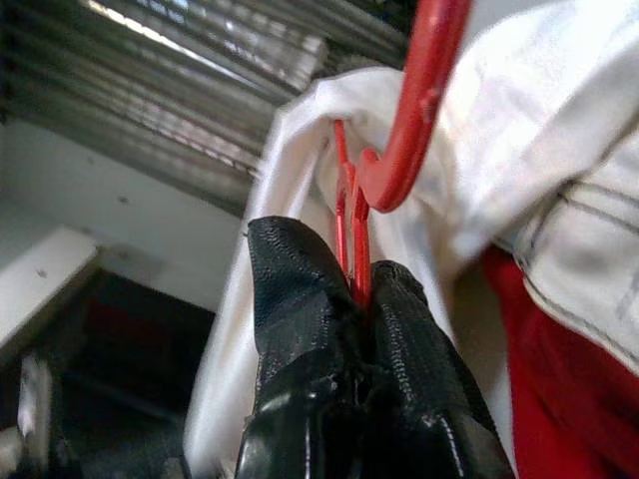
**Question:** Between the spot at 373,325 and the spot at 403,143, how far is it (centimeters)?
**Answer:** 3.3

**Question:** What's the z-distance of the spot at 444,354 from the camera (centimeters)?
**Answer:** 6.4

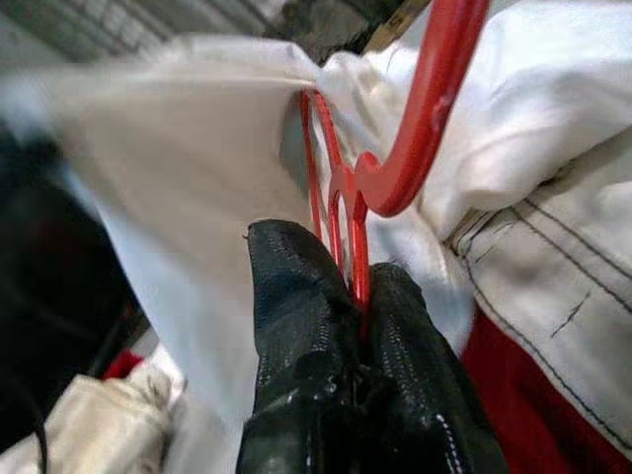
**Question:** Between the spot at 313,84 and the spot at 391,276, how far is it (centimeters)?
**Answer:** 11.6

**Question:** What's the z-distance of the spot at 391,276 from the camera (centimeters)?
**Answer:** 7.9

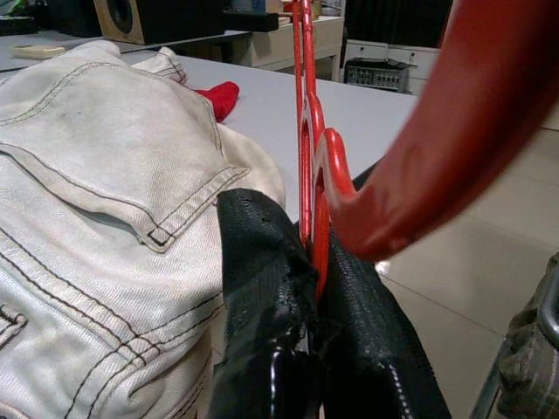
**Question:** Between the spot at 256,162 and the spot at 113,331, how far is it (centimeters)?
**Answer:** 17.1

**Question:** What's the z-distance of the spot at 29,233 from the camera (centimeters)?
**Answer:** 14.7

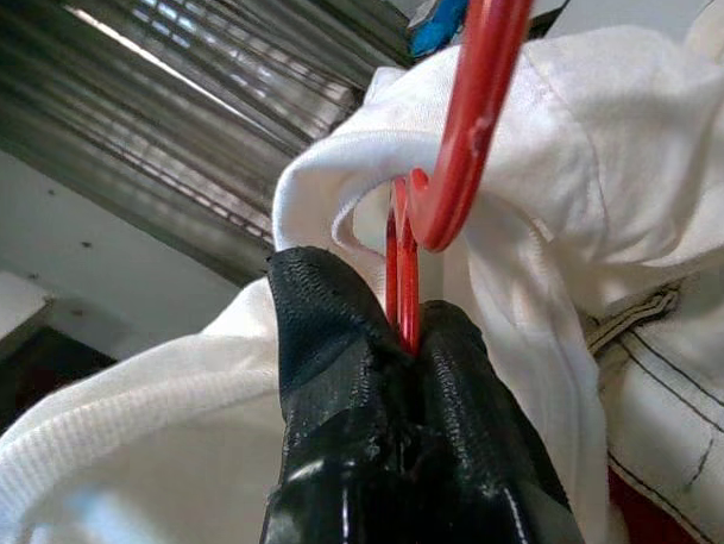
**Question:** Between the spot at 294,320 and the spot at 307,368, how far is it (centimeters)?
**Answer:** 0.9

**Question:** What's the z-distance of the spot at 294,320 from the camera (centimeters)?
**Answer:** 7.9

